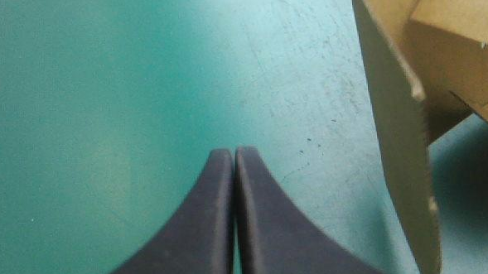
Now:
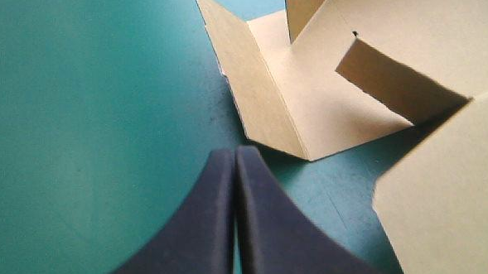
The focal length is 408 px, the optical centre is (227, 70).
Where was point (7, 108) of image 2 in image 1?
[43, 97]
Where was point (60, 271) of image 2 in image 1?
[102, 252]
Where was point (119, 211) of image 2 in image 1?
[156, 193]
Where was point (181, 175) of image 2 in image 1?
hidden
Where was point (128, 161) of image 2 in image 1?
[163, 145]
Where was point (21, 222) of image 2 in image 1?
[63, 206]
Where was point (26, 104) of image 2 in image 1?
[62, 93]
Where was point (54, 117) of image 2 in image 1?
[88, 105]
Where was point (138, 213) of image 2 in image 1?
[175, 195]
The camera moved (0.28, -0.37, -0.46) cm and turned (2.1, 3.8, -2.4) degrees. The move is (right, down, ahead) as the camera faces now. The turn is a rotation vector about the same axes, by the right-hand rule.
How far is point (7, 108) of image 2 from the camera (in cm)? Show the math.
In image 1: (43, 97)
Lens distortion: small
Corrected for the turn = (43, 97) rotated by (-2.1, -3.8, 2.4) degrees = (7, 105)
Disparity in y = 105 − 108 = -3 px, too small to triangulate
Depth by eye ≈ 47.6 cm
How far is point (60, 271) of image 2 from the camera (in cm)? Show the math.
In image 1: (102, 252)
Lens distortion: small
Corrected for the turn = (102, 252) rotated by (-2.1, -3.8, 2.4) degrees = (61, 269)
Disparity in y = 269 − 271 = -2 px, too small to triangulate
Depth by eye ≈ 35.6 cm
